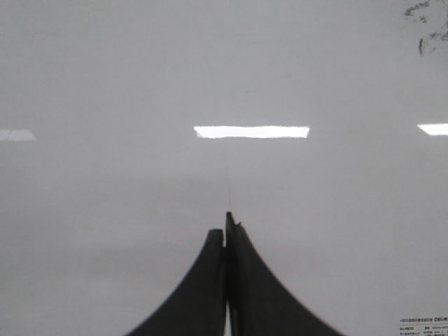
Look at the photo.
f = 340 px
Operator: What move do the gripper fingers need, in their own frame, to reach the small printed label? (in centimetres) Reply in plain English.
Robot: 17.5cm to the right, 17.7cm down and 14.2cm forward.
